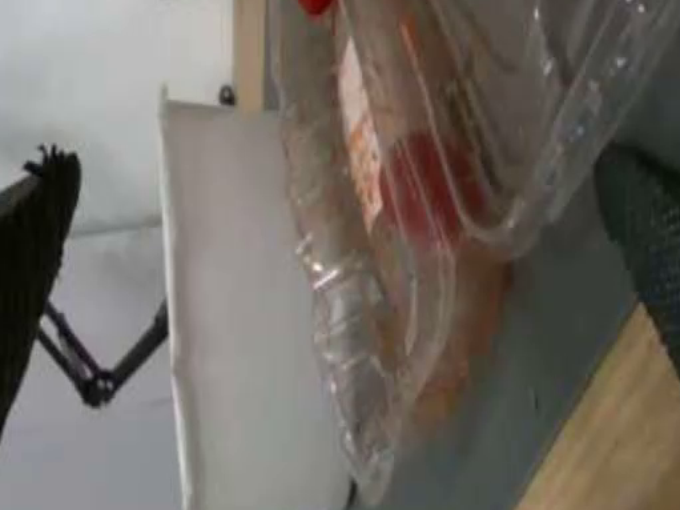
- how far between the spot at (250, 236) and the spot at (438, 91)
A: 16.6 centimetres
B: 10.0 centimetres
C: 6.0 centimetres
- A: 16.6 centimetres
- Could you tell me how far apart the spot at (234, 406) and the spot at (338, 386) really are?
A: 9.4 centimetres
B: 16.8 centimetres
C: 30.0 centimetres
D: 5.3 centimetres
- A: 9.4 centimetres
- Please report the distance between the lens and the spot at (234, 406).
A: 15.2 centimetres
B: 31.1 centimetres
C: 7.4 centimetres
D: 63.6 centimetres
- B: 31.1 centimetres
- Estimate the real-world distance between the spot at (390, 64) and the spot at (612, 290).
A: 4.5 centimetres
B: 8.1 centimetres
C: 2.5 centimetres
- B: 8.1 centimetres
- How far from the camera would you say the spot at (612, 290) is?
A: 7.3 centimetres
B: 25.0 centimetres
C: 13.5 centimetres
D: 4.0 centimetres
- C: 13.5 centimetres
- whats closer to the camera the spot at (390, 64) or the spot at (210, 89)
A: the spot at (210, 89)
B: the spot at (390, 64)
- B: the spot at (390, 64)
- please estimate depth for the spot at (250, 236)
A: 45.1 centimetres
B: 32.2 centimetres
- B: 32.2 centimetres
